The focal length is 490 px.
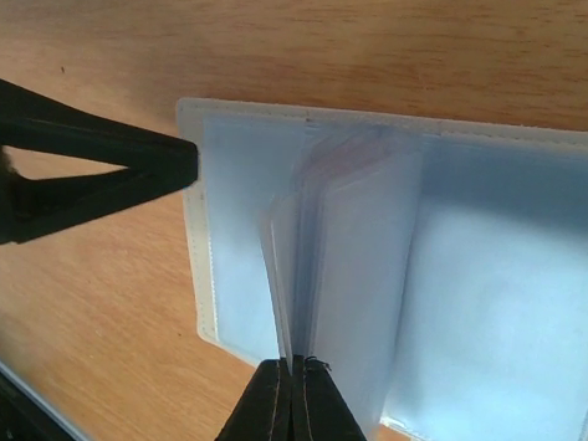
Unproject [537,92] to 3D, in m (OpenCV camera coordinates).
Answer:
(0.057, -0.030, 0.114)

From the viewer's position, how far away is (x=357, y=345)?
0.429 ft

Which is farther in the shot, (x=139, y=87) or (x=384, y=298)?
(x=139, y=87)

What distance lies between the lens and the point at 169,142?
0.477ft

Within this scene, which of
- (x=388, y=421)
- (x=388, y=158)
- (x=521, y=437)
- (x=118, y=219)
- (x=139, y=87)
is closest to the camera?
(x=388, y=158)

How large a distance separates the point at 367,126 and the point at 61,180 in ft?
0.33

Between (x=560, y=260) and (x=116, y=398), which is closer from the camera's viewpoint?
(x=560, y=260)

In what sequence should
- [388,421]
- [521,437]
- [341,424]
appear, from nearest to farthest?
1. [341,424]
2. [521,437]
3. [388,421]

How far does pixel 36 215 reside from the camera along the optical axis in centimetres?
15.7

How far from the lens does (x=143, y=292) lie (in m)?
0.24

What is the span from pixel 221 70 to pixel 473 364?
0.12 m

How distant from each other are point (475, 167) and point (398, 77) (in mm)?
32

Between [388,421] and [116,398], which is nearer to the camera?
[388,421]

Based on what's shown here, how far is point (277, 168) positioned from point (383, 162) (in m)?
0.06

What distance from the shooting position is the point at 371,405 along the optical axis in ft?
0.49

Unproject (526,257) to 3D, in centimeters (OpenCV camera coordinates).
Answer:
(5.9, 0.9, 12.5)

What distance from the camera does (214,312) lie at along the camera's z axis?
0.21 metres

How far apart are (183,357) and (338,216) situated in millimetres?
155

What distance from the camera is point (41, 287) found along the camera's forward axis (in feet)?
1.03

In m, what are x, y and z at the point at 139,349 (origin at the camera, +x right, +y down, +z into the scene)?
(-0.082, 0.068, 0.259)

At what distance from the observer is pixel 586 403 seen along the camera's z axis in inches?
4.97

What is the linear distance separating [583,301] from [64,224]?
0.15 meters

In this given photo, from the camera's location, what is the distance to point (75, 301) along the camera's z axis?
290mm
